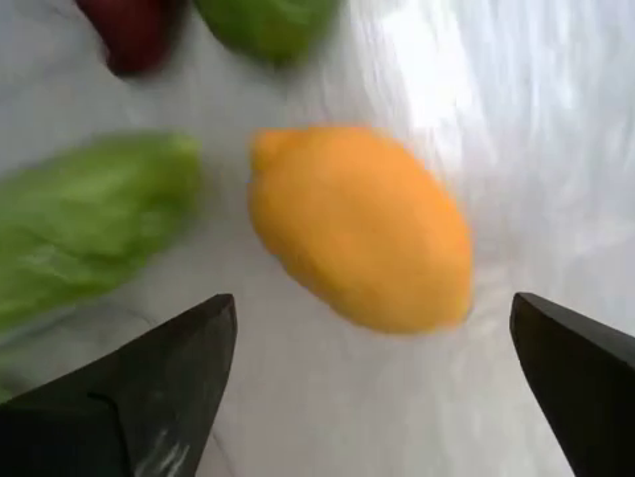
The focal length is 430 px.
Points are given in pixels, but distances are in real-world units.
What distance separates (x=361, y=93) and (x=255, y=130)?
4.3cm

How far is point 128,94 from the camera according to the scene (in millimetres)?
171

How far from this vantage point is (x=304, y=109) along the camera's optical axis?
0.165 metres

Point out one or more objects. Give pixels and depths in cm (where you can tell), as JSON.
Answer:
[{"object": "pale green leafy vegetable", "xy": [40, 239], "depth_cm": 12.9}, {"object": "yellow lemon", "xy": [363, 225]}]

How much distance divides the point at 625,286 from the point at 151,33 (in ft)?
0.640

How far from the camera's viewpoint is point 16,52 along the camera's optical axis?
0.172 metres

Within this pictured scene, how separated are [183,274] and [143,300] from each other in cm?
2.1

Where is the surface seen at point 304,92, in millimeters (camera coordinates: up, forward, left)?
(55, 163, 5)

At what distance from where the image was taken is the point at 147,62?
0.148m

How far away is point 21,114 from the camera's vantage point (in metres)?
0.177

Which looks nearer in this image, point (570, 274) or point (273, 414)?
point (570, 274)

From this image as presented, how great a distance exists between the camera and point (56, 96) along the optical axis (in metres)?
0.174

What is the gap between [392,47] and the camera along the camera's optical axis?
15.7 cm

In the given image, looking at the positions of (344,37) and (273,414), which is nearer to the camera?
(344,37)

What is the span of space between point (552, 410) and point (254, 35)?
0.409 ft

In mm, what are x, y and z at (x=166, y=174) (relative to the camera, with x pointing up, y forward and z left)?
(20, 135, 47)

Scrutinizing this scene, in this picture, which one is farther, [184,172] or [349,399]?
[349,399]

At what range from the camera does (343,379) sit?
184 millimetres
